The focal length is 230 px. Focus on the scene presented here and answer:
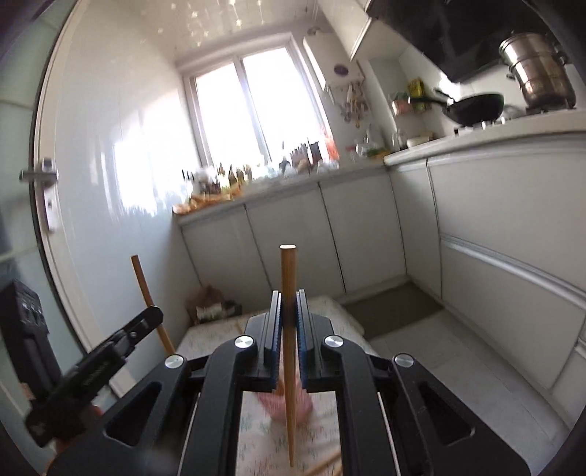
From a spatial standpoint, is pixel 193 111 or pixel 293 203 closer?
pixel 293 203

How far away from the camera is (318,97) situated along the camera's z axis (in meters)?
1.53

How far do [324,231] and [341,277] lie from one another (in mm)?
277

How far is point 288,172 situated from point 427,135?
3.368 ft

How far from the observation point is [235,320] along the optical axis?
81.5cm

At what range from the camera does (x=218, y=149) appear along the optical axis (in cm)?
171.6

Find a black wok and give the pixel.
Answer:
(474,106)

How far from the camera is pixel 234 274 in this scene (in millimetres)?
1210

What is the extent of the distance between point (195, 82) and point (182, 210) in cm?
141.0

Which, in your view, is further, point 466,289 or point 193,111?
point 193,111

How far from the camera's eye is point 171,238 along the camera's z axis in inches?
41.51

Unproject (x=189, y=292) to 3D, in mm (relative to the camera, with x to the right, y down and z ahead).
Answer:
(-520, 262, 1087)

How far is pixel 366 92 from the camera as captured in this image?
4.603 feet

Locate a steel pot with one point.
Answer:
(538, 70)

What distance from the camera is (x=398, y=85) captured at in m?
1.18

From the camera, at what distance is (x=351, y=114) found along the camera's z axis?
149.1 centimetres

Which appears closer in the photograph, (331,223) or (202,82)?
(331,223)

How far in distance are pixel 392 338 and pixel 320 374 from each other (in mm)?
1006

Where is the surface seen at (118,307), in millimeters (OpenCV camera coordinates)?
(-566, 216, 568)
